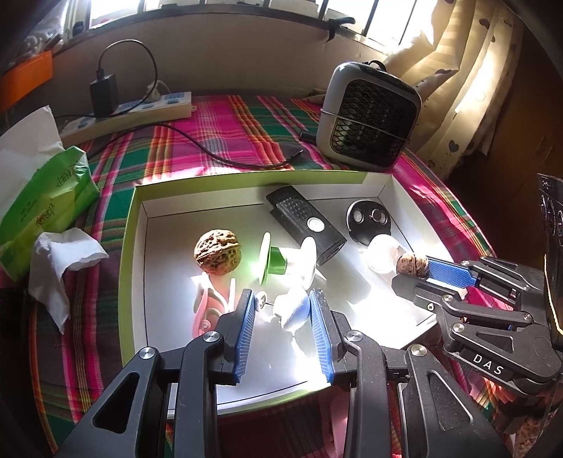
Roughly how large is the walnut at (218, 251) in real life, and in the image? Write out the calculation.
True size ≈ 2.8 cm
Endpoints: (197, 262), (238, 242)
Size in the image = sqrt((238 - 197)^2 + (262 - 242)^2) = 46 px
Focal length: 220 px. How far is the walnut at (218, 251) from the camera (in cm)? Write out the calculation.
Distance = focal length * true size / size in the image = 220 * 2.8 / 46 = 13.4 cm
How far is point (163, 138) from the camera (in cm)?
22.7
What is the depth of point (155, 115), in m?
0.245
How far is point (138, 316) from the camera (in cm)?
10.1
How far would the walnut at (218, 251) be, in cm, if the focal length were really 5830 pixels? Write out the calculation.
Distance = focal length * true size / size in the image = 5830 * 2.8 / 46 = 354.9 cm
